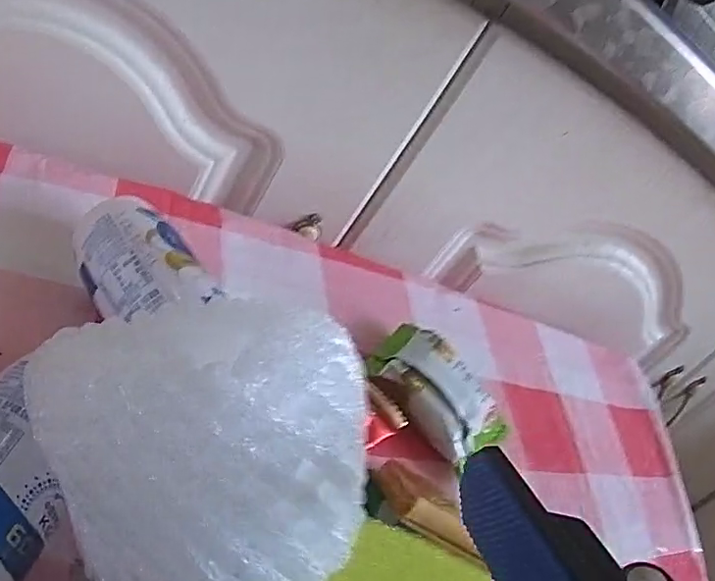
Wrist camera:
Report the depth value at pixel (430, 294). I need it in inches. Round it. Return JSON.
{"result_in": 14}

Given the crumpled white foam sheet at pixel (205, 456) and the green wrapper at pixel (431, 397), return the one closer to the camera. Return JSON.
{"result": "crumpled white foam sheet"}

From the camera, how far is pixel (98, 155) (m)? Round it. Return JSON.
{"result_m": 0.31}

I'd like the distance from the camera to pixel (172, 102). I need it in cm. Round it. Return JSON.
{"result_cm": 30}

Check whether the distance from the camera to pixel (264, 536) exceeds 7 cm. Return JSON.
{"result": true}

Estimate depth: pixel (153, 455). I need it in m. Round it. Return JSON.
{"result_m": 0.12}

